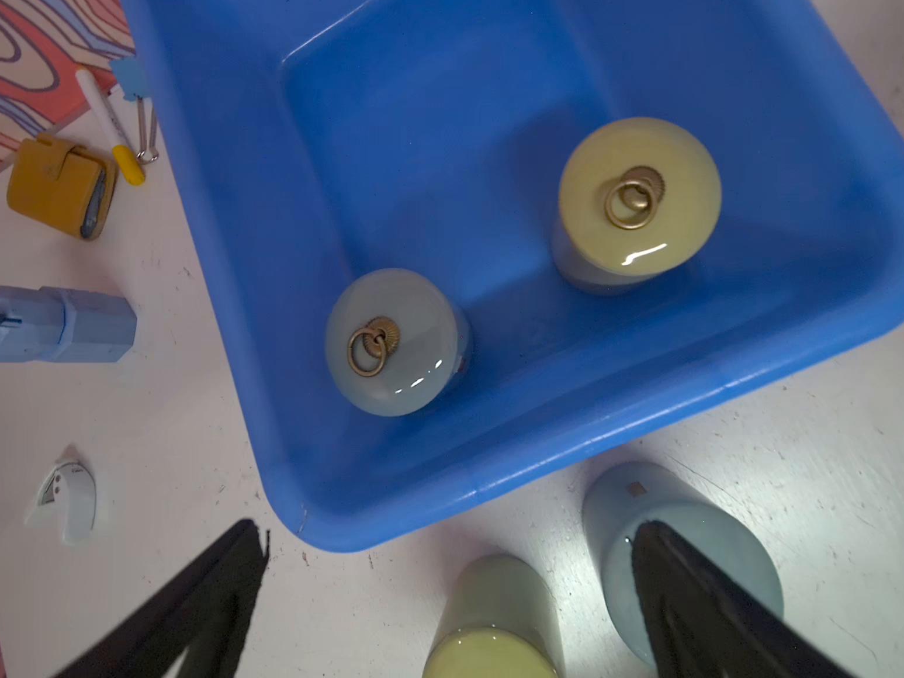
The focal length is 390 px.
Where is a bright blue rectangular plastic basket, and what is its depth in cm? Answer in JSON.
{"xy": [376, 116], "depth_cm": 33.9}
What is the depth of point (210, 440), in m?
0.345
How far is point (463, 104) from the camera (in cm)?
32.4
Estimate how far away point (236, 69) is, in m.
0.303
